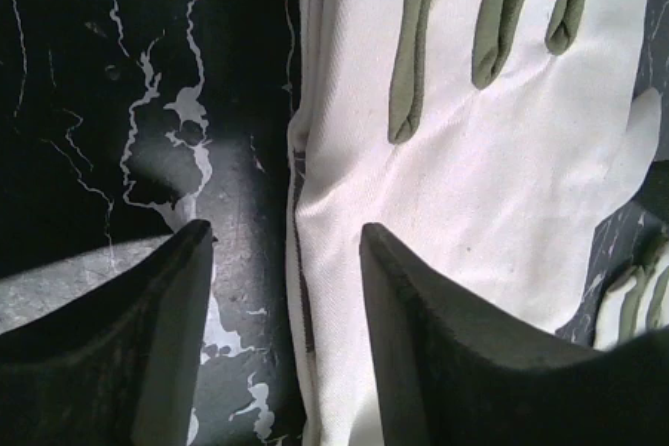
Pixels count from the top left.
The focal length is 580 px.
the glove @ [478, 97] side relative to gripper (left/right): right
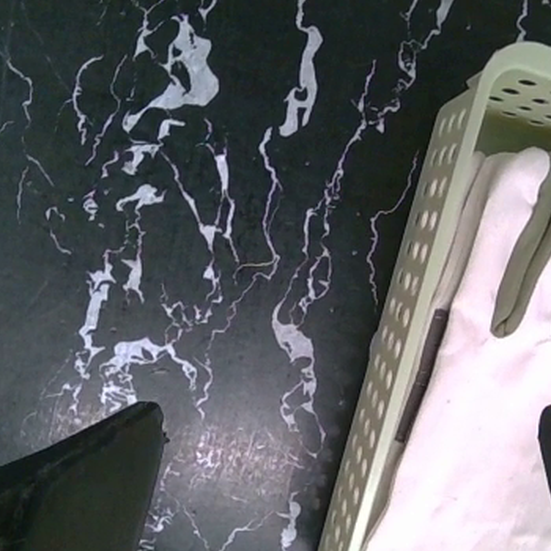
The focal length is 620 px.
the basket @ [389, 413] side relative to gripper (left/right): right
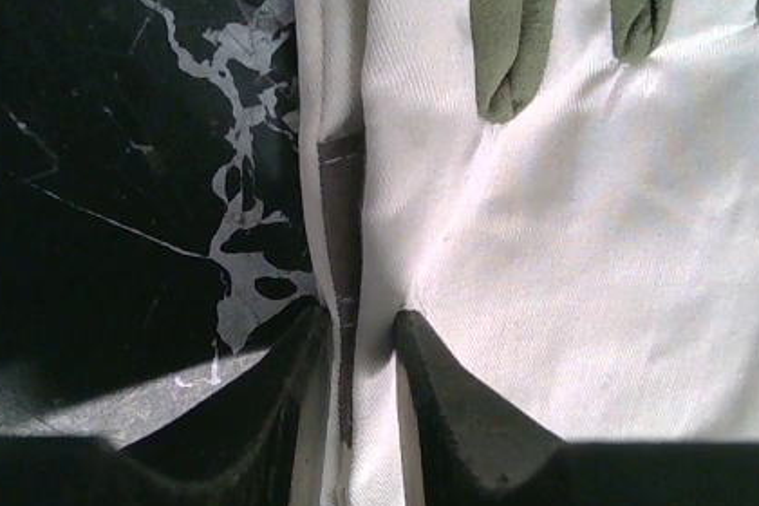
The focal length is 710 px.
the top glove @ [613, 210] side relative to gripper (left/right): right
